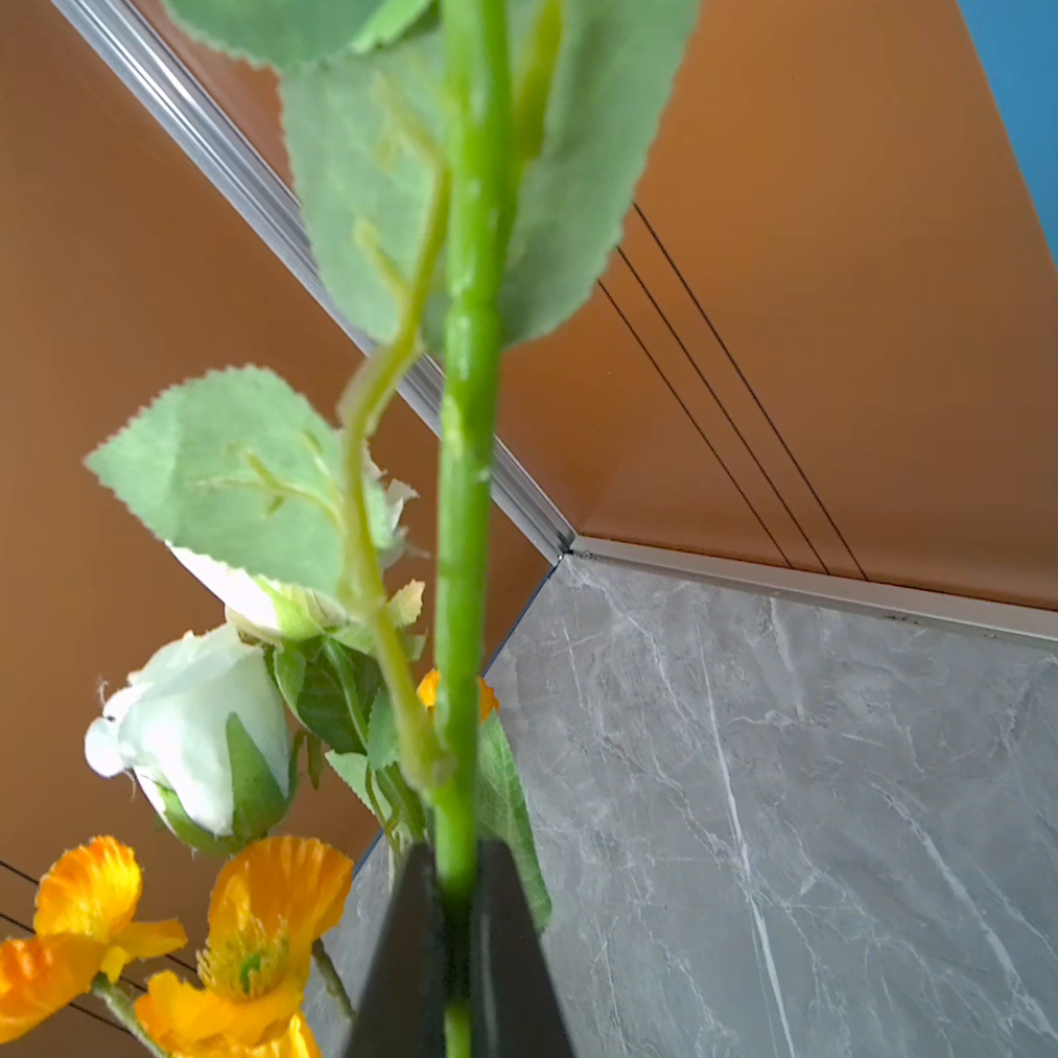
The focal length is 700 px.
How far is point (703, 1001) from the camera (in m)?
0.47
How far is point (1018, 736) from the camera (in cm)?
44.9
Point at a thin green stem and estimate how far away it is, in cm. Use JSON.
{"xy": [111, 989], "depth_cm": 17.3}
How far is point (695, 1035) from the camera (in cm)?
46.0
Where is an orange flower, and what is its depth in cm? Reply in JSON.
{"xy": [27, 977], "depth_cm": 15.3}
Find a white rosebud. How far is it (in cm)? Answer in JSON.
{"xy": [160, 728], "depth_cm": 18.9}
